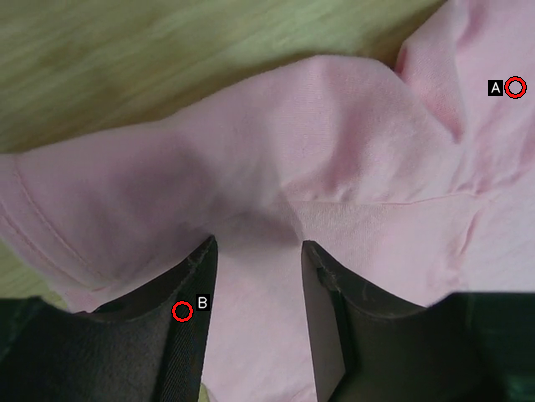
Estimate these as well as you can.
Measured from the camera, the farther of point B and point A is point A.
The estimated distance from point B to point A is 0.190 m.
